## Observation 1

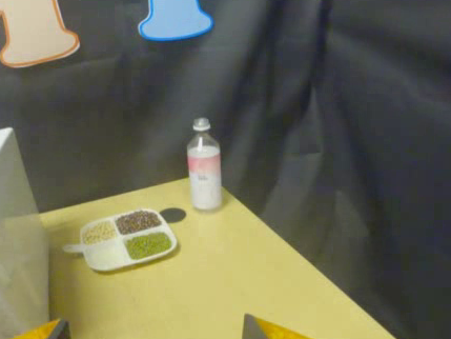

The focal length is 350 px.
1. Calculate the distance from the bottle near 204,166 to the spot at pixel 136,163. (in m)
0.18 m.
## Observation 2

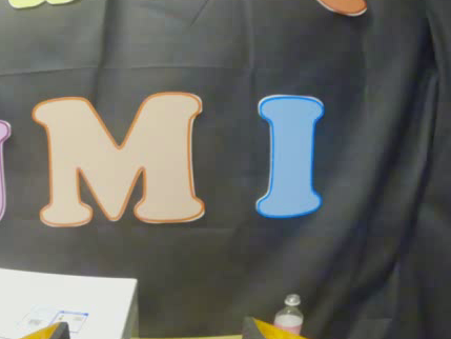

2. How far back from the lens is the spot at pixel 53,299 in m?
0.42 m.
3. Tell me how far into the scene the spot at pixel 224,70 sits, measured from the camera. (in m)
0.70 m.
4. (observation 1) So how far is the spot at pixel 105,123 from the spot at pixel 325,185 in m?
0.61 m.
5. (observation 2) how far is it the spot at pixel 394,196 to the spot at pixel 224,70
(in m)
0.54 m.
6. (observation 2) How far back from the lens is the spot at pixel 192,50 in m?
0.69 m.
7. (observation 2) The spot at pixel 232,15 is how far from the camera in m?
0.70 m.
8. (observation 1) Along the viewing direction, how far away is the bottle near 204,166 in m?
0.59 m.
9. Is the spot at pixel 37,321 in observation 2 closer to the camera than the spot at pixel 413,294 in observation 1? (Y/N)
Y.
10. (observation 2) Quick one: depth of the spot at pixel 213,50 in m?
0.69 m.
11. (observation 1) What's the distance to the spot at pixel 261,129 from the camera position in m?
0.81 m.
